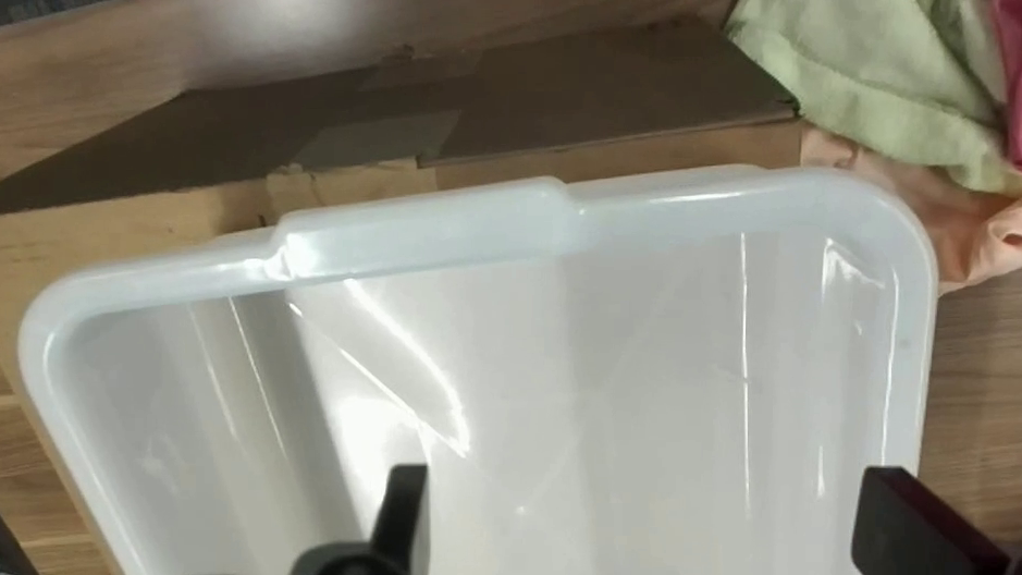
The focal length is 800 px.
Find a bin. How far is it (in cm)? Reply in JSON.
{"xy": [427, 231], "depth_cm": 21.1}
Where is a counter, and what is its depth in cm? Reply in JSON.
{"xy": [1004, 424], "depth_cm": 63.9}
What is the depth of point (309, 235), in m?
0.21
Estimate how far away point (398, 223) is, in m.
0.21
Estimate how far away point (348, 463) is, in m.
0.38
